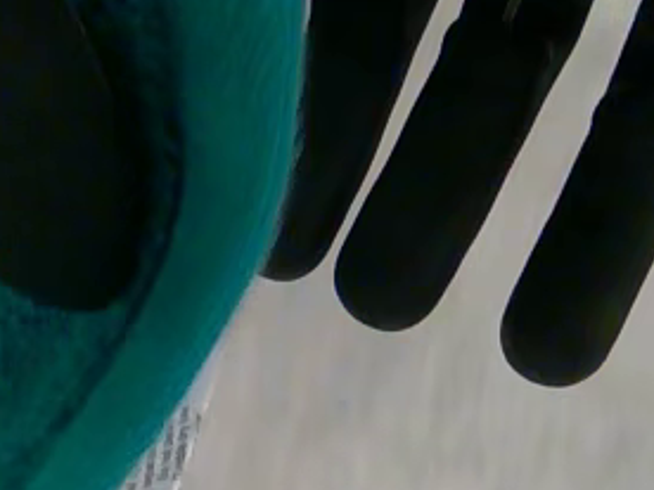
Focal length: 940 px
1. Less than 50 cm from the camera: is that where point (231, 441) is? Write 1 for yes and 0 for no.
0
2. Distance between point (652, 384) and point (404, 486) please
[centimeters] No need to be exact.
18
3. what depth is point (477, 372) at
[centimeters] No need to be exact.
63
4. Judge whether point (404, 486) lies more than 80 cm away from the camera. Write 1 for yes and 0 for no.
0
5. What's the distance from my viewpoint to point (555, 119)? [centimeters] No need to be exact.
65
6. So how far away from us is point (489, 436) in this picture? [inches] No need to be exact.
25
